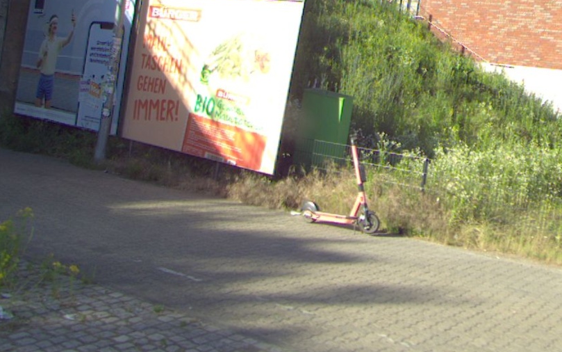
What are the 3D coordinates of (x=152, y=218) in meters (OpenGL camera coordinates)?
(-1.46, -0.46, -8.33)

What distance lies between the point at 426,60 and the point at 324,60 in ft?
10.9

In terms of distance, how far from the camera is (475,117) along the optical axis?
16269 mm

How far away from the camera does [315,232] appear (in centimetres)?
840

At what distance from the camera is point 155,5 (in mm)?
12327

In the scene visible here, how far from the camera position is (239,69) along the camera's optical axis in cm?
1104

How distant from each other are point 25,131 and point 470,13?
16.5 m

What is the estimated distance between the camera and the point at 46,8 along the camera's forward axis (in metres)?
14.5

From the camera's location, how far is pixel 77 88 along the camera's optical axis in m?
13.7

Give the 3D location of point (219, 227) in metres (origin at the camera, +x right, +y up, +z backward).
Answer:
(-0.68, -0.57, -8.20)

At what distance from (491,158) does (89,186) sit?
20.1 feet

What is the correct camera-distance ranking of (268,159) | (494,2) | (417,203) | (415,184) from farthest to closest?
(494,2) → (268,159) → (415,184) → (417,203)

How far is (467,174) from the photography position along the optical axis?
1025 centimetres

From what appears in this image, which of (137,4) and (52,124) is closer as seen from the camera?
(137,4)

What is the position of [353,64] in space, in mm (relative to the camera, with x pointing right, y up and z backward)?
(1717, 2510, -15879)

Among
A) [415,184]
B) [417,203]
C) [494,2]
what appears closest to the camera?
[417,203]

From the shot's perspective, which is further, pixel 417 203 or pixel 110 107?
pixel 110 107

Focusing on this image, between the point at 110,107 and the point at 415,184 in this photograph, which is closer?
the point at 415,184

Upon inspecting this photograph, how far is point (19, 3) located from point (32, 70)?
1524mm

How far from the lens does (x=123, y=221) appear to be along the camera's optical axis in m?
7.91

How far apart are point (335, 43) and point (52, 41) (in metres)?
7.20

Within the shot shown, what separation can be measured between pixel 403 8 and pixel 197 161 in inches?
682

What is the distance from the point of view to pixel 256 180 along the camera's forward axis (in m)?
10.9
